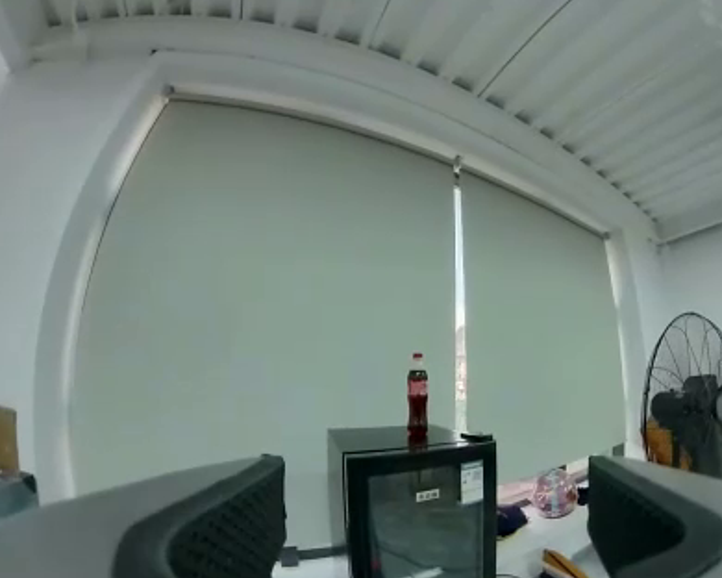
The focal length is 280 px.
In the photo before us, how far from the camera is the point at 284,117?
4.690 ft

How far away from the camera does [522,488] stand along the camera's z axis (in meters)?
1.154

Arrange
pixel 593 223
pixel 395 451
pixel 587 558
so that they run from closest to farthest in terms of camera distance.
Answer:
pixel 395 451 < pixel 587 558 < pixel 593 223

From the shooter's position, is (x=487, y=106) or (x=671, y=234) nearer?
(x=487, y=106)

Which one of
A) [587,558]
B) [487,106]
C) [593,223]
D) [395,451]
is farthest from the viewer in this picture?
[593,223]

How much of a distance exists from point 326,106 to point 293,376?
4.360 ft

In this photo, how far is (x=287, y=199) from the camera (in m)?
1.295

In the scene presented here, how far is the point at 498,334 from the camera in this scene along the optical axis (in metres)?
1.350

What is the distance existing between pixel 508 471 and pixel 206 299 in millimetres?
1629

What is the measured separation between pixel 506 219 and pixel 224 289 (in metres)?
1.594

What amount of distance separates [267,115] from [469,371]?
166.7cm

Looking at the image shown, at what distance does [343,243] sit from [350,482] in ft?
3.285

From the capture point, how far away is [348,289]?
48.62 inches

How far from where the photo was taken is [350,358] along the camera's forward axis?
1148 millimetres

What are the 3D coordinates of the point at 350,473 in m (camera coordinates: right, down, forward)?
(-0.037, 0.354, 0.484)

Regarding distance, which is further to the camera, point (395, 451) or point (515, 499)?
point (515, 499)

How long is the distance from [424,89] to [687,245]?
3249 mm

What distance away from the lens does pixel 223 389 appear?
101.0 centimetres

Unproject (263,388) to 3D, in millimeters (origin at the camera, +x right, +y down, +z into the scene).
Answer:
(-381, 363, 1044)

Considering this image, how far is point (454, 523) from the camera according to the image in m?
0.474

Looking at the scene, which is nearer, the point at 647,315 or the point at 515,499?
the point at 515,499

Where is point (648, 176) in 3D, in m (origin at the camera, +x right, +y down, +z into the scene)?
(2.365, -1.119, 1.552)

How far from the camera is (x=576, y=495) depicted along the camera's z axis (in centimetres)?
95.4
